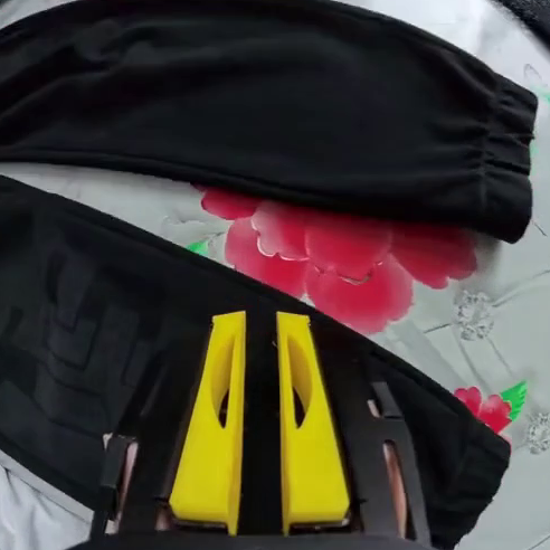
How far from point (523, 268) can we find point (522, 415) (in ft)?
0.347

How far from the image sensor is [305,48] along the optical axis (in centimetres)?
22.5

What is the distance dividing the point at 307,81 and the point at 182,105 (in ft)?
0.323

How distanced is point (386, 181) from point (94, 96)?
0.835 feet

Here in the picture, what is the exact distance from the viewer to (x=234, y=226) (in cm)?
21.5

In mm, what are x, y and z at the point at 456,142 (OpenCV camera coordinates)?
(129, -97, 197)

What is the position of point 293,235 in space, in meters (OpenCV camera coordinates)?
(0.012, -0.027, 0.210)

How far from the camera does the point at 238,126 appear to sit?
22.2cm

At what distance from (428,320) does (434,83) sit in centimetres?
18.0

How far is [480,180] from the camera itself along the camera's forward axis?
17.2cm

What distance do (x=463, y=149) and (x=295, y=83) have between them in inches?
5.11

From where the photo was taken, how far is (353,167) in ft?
0.664

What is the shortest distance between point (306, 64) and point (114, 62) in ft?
0.559

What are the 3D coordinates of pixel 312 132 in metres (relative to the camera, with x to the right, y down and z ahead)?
(0.027, -0.101, 0.215)

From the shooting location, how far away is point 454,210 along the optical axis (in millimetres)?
176

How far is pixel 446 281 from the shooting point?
0.642 ft

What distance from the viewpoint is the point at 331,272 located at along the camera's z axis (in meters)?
0.204

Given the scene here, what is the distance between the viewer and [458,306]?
192mm
